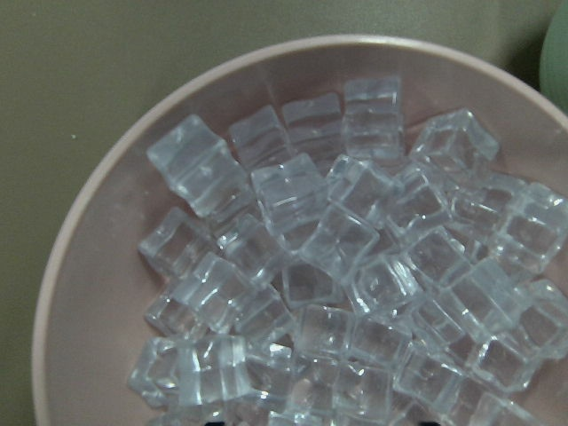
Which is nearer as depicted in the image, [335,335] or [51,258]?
[51,258]

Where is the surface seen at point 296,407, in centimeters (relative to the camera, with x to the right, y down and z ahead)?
(0.5, 8.2, 17.2)

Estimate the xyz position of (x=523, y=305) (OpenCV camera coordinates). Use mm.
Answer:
(93, 37, 159)

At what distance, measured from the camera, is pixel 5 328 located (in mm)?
212

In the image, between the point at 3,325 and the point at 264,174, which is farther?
the point at 3,325

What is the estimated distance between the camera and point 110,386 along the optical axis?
15.1cm

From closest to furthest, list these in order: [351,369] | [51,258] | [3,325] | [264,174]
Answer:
1. [51,258]
2. [264,174]
3. [351,369]
4. [3,325]

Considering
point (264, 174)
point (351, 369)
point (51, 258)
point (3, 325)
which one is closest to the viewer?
point (51, 258)

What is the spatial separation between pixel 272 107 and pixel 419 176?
6.3 cm

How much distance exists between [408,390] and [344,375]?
0.028 metres

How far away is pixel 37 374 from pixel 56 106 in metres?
0.152

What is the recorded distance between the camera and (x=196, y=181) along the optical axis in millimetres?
136

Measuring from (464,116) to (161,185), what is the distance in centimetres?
11.6

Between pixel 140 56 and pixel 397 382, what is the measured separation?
0.678ft

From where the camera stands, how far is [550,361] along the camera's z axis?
0.553ft

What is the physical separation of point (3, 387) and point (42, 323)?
0.434 feet

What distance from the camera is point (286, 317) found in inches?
6.71

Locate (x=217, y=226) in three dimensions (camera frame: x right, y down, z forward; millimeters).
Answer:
(-27, 6, 167)

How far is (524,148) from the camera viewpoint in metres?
0.150

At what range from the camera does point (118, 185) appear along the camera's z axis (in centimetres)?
13.0

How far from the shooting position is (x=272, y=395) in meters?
0.172

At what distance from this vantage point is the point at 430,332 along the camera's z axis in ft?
0.567

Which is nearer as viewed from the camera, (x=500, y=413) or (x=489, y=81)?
(x=489, y=81)
